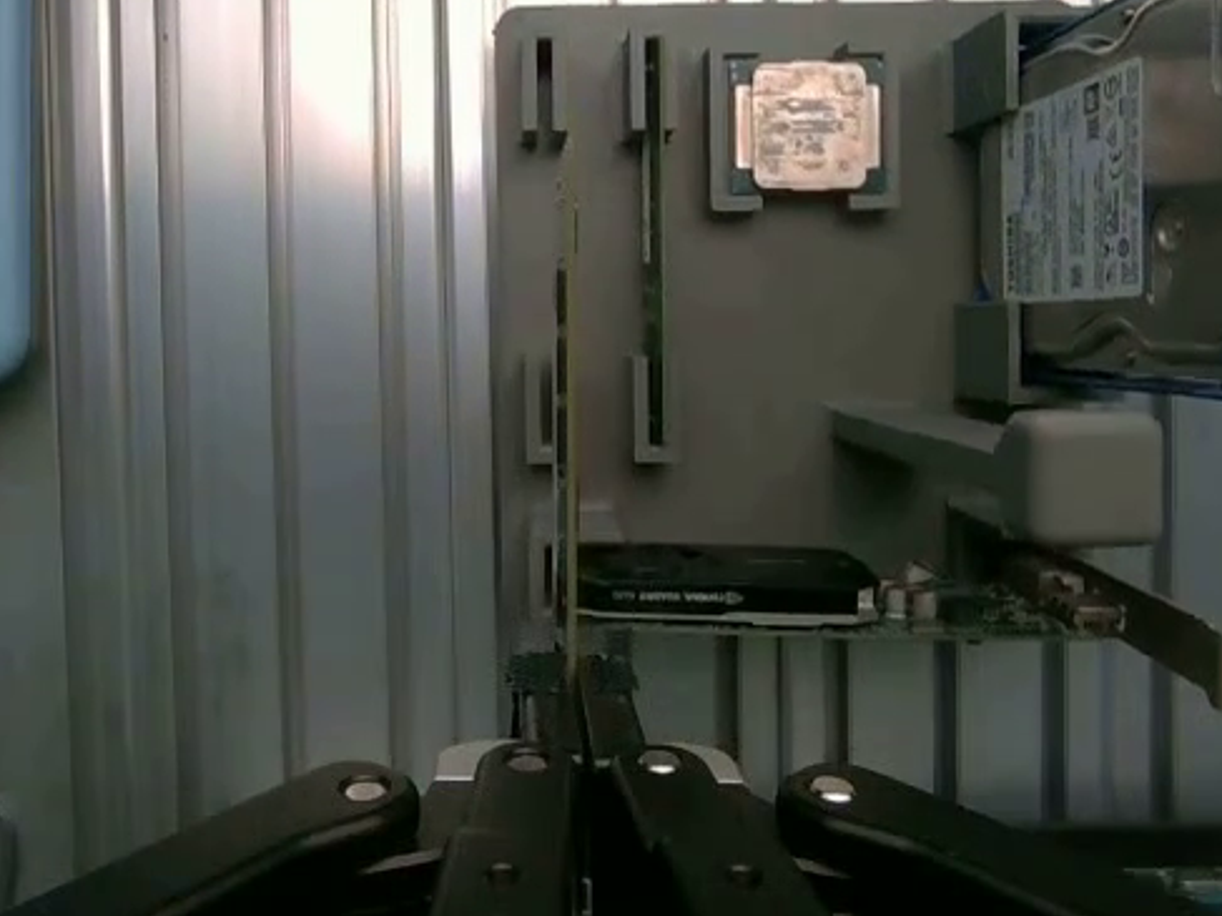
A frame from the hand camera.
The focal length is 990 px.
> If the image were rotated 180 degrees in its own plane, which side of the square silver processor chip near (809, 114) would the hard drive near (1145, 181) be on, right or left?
left
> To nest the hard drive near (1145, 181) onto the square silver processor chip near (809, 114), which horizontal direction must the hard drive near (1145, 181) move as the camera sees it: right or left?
left
